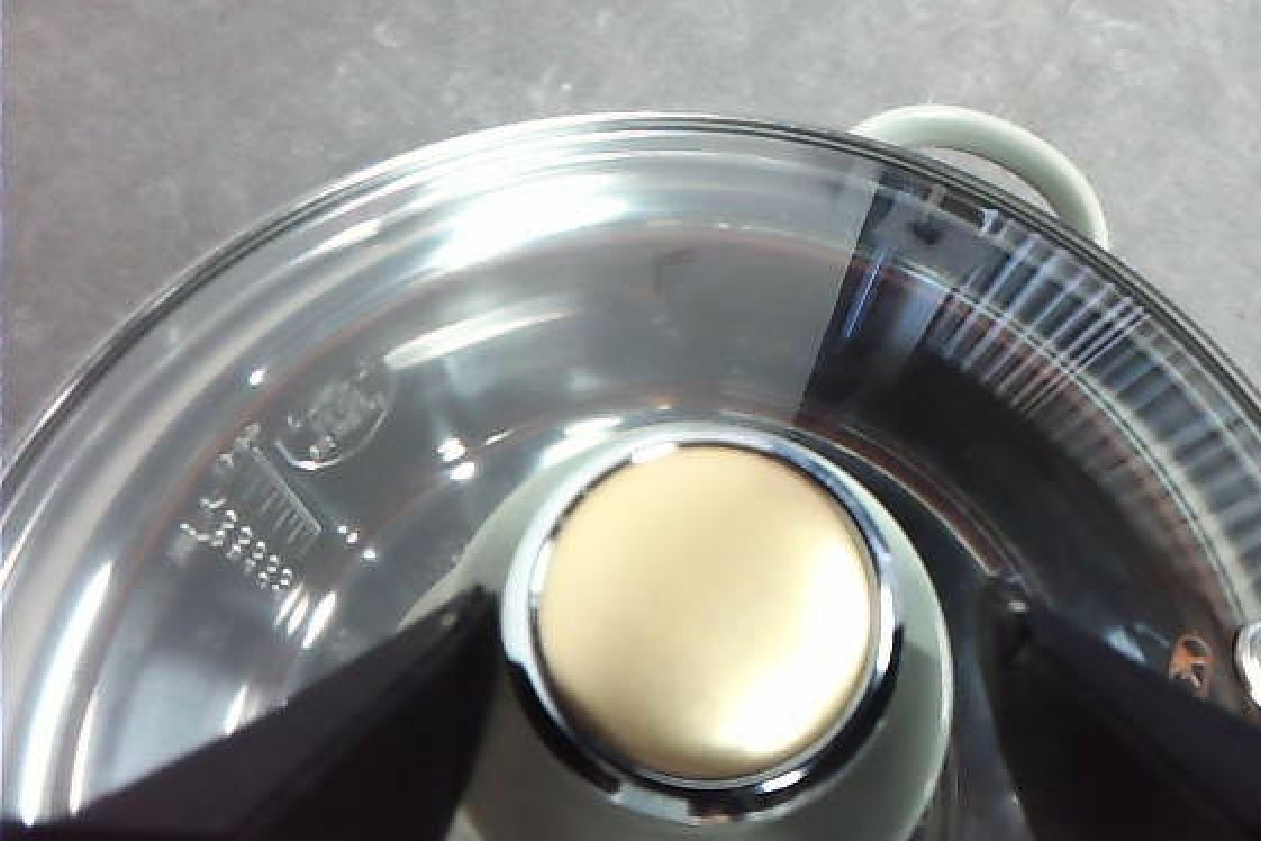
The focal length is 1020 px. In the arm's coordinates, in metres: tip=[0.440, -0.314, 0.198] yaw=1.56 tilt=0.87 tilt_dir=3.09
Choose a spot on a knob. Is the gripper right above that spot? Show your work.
Knob: at (709, 615)
Spot straight below the gripper: (735, 616)
Offset right in the picture ~ -0.004 m
Offset up in the picture ~ -0.005 m
Picture right, in the arm's axes = (cos(yaw), sin(yaw)) = (cos(1.56), sin(1.56)) = (0.011, 1.000)
Picture up, in the arm's axes = (-sin(yaw), cos(yaw)) = (-1.000, 0.011)
Move = offset right * picture right + offset up * picture up = -0.004 * (0.011, 1.000) + (-0.005) * (-1.000, 0.011) = (0.005, -0.004) m
Target = tip + move = (0.440, -0.314) + (0.005, -0.004) = (0.445, -0.318) m
Distance to move = sqrt(0.005**2 + (-0.004)**2) = 0.006 m
Lined up (within 0.02 m)? 0.006 < 0.02, so yes
